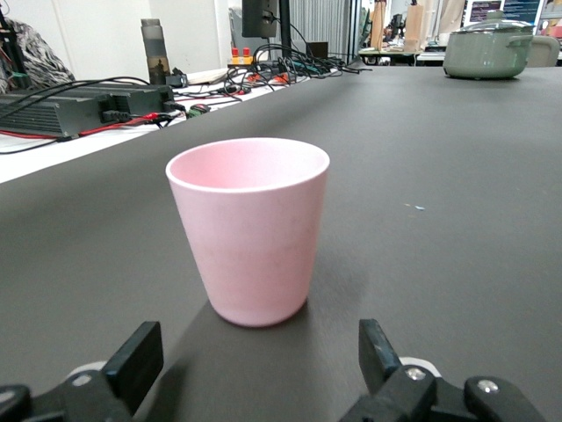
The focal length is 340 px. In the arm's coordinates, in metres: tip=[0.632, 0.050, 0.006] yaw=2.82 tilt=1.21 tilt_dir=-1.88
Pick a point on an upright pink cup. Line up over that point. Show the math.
Upright pink cup: at (249, 229)
Going straight down, the gripper lands at: (262, 343)
Gap right in the image ≈ 0.000 m
Gap up in the image ≈ 0.001 m
Image right, in the arm's axes = (cos(yaw), sin(yaw)) = (cos(2.82), sin(2.82)) = (-0.949, 0.316)
Image up, in the arm's axes = (-sin(yaw), cos(yaw)) = (-0.316, -0.949)
Move = gap right * image right + gap up * image up = 0.000 * (-0.949, 0.316) + 0.001 * (-0.316, -0.949) = (0.000, -0.001) m
New position = tip + move = (0.632, 0.050) + (0.000, -0.001) = (0.632, 0.049) m
Length of the move = sqrt(0.000^2 + (-0.001)^2) = 0.001 m
Lined up already (within 0.02 m)? 0.001 < 0.02, so yes
